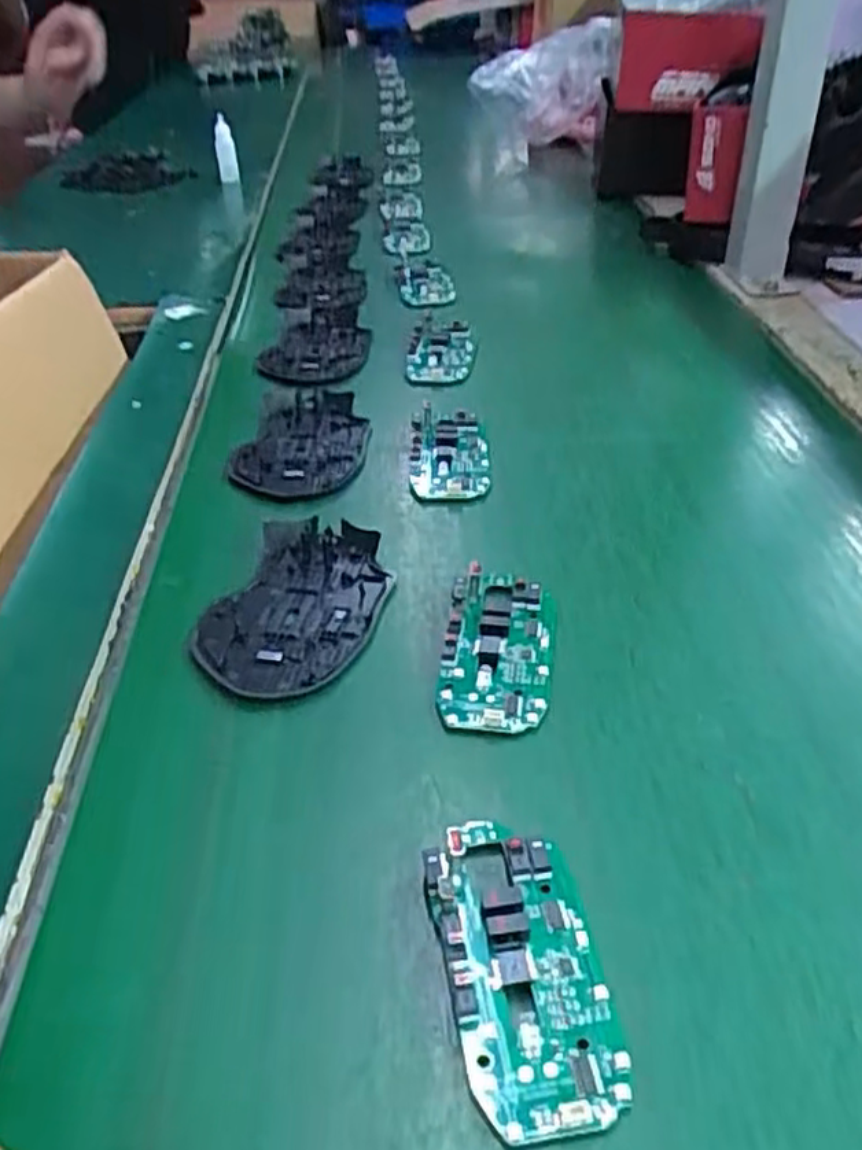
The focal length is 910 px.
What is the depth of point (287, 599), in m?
0.413
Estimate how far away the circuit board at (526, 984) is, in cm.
27.3
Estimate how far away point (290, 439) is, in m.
0.528
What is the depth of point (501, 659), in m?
0.376
